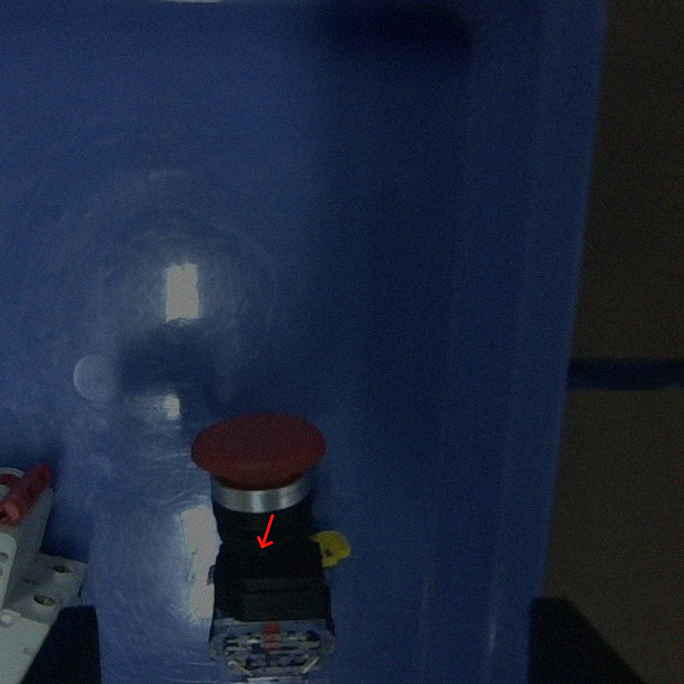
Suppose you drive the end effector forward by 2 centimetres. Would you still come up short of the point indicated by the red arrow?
Yep
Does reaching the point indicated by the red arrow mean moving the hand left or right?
Left
